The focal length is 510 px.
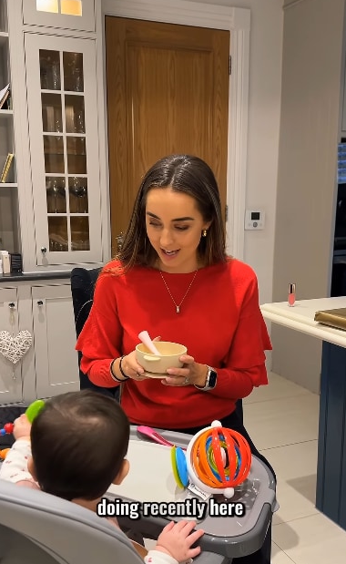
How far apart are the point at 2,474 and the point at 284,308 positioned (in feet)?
4.30

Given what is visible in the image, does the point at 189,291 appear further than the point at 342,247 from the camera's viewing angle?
No

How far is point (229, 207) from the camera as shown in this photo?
3471mm

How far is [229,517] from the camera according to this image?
87 cm

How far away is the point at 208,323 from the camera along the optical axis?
128cm

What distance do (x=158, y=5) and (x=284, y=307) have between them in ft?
6.96

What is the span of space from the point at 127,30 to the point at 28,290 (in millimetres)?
1624

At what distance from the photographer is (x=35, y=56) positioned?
2.65 metres

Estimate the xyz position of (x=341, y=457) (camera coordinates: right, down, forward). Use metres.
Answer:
(0.65, 0.67, 1.96)

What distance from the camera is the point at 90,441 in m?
0.72

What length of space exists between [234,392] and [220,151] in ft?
7.93

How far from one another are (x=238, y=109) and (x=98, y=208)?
1.20 m

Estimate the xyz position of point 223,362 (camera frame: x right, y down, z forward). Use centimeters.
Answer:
(13, 21, 133)

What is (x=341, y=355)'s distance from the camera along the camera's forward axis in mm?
1904

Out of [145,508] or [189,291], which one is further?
[189,291]

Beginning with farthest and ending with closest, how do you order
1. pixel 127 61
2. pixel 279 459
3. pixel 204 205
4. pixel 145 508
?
pixel 127 61, pixel 279 459, pixel 204 205, pixel 145 508

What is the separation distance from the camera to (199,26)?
3.18m

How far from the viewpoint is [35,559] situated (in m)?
0.59

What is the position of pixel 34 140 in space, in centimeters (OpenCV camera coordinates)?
(-74, -75, 272)

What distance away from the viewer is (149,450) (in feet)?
3.48

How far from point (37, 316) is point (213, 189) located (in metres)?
1.84

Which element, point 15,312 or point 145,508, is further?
point 15,312

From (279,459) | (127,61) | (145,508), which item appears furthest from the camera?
(127,61)
